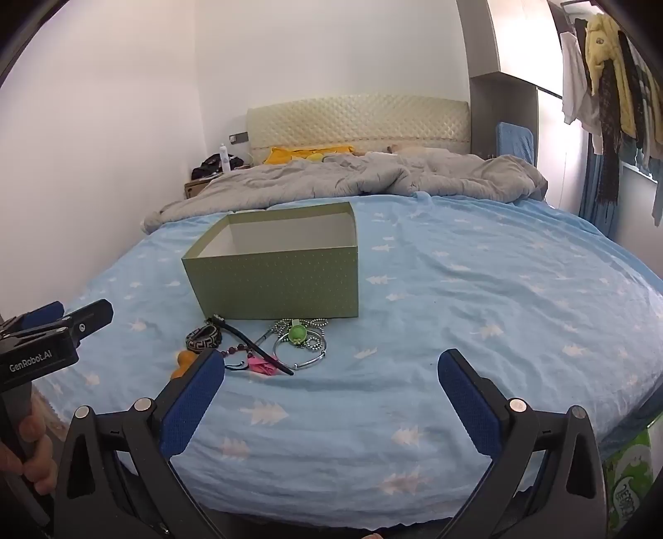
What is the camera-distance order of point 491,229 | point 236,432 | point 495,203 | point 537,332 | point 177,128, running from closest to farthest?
point 236,432
point 537,332
point 491,229
point 495,203
point 177,128

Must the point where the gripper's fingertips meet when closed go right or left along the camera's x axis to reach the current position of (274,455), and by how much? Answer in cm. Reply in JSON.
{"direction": "left", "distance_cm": 5.1}

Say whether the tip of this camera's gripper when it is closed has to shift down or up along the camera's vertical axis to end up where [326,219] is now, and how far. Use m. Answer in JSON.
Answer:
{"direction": "up", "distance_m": 0.138}

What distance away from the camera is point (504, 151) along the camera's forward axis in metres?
1.23

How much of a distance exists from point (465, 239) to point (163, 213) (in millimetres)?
1034

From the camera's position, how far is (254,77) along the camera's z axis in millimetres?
1501

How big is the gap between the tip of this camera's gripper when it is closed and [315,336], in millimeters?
196

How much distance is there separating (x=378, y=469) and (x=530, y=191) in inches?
40.17

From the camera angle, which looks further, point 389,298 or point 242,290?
point 389,298

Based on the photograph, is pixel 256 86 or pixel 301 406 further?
pixel 256 86

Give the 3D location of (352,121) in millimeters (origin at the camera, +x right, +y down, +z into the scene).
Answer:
(169, -1126, 1603)

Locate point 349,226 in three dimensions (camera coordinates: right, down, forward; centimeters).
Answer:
(3.8, -9.0, 44.9)

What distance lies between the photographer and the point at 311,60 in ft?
4.65

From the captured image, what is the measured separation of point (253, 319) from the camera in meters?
0.35

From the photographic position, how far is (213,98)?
158.4 cm

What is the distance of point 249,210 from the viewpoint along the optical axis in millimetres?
819

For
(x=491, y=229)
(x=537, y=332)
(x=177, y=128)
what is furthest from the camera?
(x=177, y=128)

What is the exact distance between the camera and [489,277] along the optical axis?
38.3 cm

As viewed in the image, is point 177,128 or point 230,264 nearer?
point 230,264

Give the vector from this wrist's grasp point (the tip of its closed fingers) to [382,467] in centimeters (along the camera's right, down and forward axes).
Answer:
(4.5, 12.7, 4.1)

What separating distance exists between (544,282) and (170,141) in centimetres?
205.8

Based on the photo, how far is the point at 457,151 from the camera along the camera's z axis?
161.5 centimetres

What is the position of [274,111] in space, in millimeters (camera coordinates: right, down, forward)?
(-408, -1241, 1593)

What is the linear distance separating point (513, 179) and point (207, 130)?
2.19 metres

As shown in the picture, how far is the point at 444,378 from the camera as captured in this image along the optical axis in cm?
9.6

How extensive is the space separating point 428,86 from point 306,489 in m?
2.23

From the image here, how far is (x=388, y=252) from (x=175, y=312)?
1.343 feet
